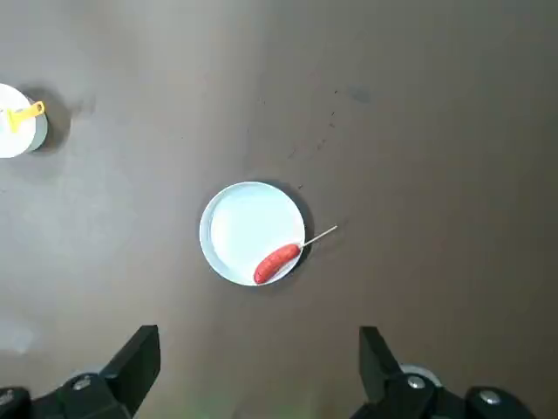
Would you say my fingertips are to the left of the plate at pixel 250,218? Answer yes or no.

no

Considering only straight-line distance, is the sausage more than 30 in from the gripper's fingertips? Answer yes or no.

no

